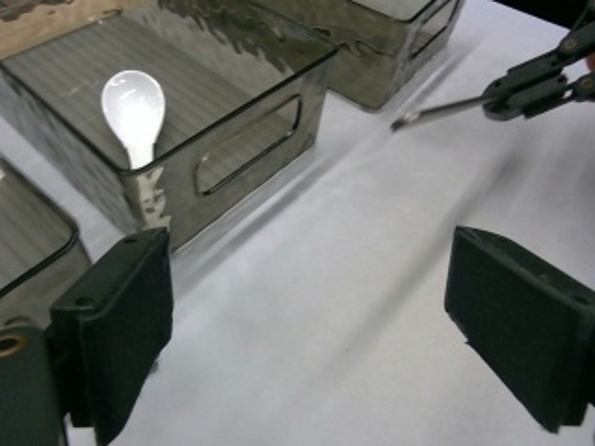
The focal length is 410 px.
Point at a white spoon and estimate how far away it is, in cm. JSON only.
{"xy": [132, 95], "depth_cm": 28.6}
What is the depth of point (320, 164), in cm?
28.9
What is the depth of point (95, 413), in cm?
6.8
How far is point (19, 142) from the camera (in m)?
0.281
